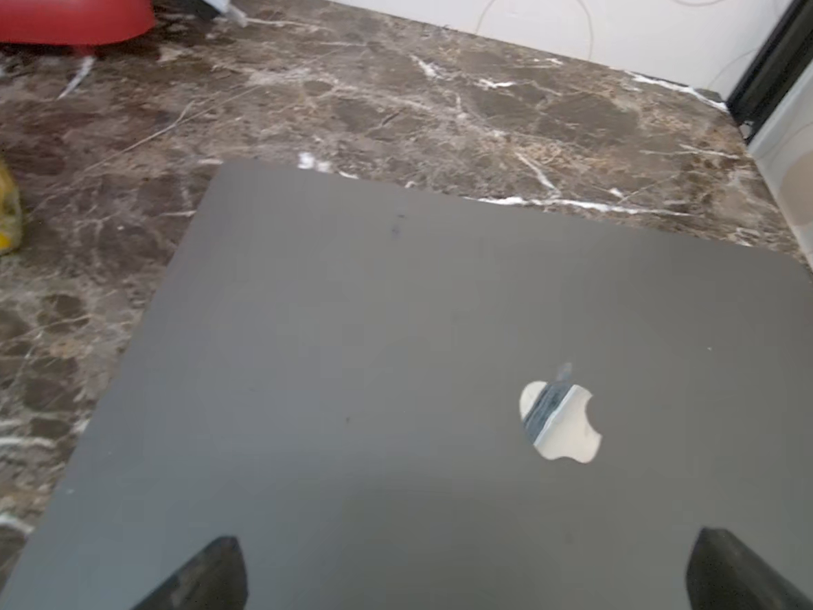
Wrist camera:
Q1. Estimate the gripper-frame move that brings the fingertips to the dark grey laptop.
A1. 0.2cm to the left, 4.5cm down, 2.7cm forward

